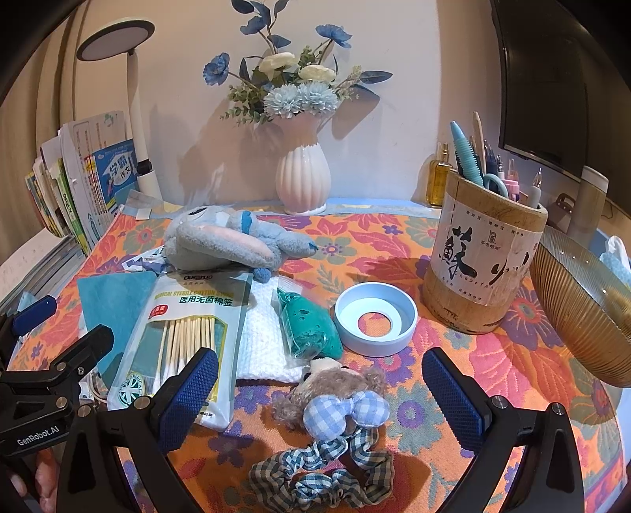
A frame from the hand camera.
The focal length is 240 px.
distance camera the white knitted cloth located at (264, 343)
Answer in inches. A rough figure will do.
6 in
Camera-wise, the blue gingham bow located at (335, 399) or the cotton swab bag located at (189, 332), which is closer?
the blue gingham bow
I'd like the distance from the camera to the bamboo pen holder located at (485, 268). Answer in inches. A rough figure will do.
6 in
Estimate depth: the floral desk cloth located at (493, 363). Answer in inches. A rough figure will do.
6 in
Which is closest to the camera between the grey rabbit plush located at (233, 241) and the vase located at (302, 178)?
the grey rabbit plush
